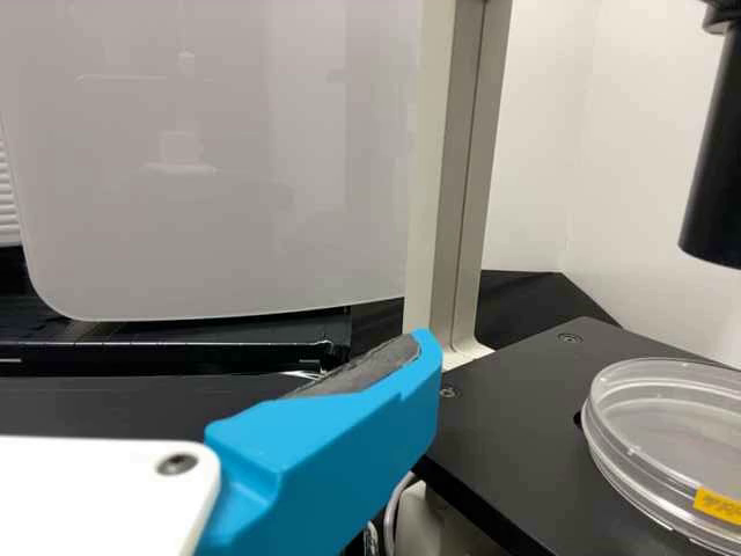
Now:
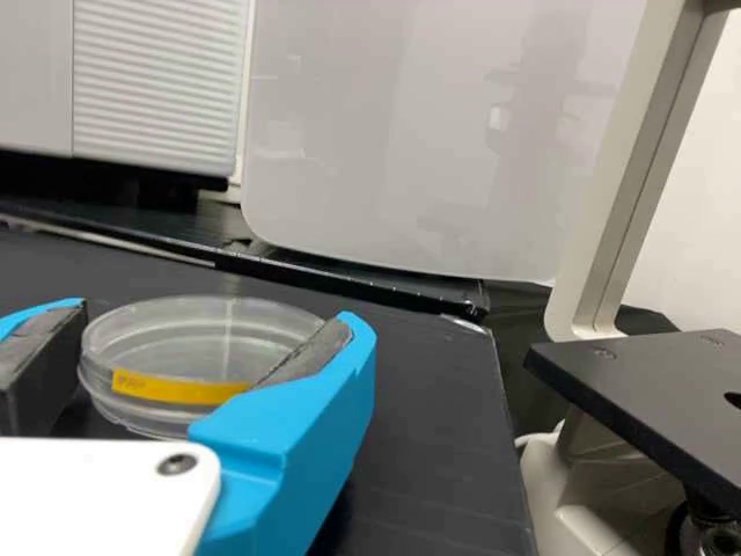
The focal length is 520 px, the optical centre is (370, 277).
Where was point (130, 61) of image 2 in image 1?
out of view
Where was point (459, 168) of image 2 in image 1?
[288, 197]
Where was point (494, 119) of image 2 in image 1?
[314, 139]
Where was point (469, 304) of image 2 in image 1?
[327, 343]
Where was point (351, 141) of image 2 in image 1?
[155, 191]
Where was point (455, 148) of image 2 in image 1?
[279, 177]
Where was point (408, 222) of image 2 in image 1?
[247, 266]
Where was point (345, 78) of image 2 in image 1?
[127, 123]
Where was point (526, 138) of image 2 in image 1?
[353, 152]
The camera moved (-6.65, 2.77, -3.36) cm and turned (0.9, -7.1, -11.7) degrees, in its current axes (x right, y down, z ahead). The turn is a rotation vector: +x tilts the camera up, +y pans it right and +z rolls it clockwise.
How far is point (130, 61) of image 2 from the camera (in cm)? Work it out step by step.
In image 1: out of view, so can't triangulate
Depth ≈ 45.9 cm
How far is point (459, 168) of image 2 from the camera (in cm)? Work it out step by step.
In image 1: (288, 197)
Lens distortion: small
With the camera's turn undone = (288, 197) rotated by (-0.9, 7.1, 11.7) degrees = (370, 198)
Parallax in x = 370 - 459 = -89 px
Pixels from centre = 370 - 370 = 0 px
Depth = (focal length · move right - pixels from centre · move ahead) / parallax = (520 · (-6.65) - 0 · (-3.36)) / (-89) = (-3458 - 0) / (-89) = -3458 / (-89) = 38.9 cm
